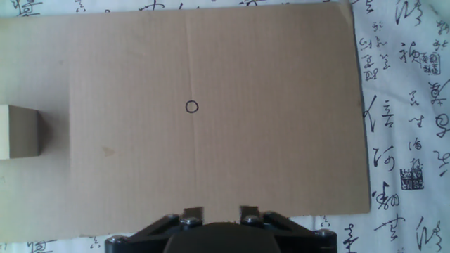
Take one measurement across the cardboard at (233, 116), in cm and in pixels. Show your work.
Actual span ~ 40.6 cm
Endpoints: (53, 127), (361, 109)
Span in the image = sqrt((361 - 53)**2 + (127 - 109)**2) = 309 px
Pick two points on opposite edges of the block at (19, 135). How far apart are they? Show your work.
Actual span ~ 5.8 cm
Endpoints: (19, 107), (19, 157)
Span in the image = 157 - 107 = 50 px
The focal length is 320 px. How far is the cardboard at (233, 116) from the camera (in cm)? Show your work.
Depth = focal length * actual span / span in the image = 320 * 40.6 / 309 = 42.0 cm
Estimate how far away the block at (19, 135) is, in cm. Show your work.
Depth = focal length * actual span / span in the image = 320 * 5.8 / 50 = 37.1 cm
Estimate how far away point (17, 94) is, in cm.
41.1
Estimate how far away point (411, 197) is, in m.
0.427
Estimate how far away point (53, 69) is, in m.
0.415
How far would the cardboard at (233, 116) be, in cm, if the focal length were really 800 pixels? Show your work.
Depth = focal length * actual span / span in the image = 800 * 40.6 / 309 = 105.1 cm
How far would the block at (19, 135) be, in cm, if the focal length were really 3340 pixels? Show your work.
Depth = focal length * actual span / span in the image = 3340 * 5.8 / 50 = 387.4 cm
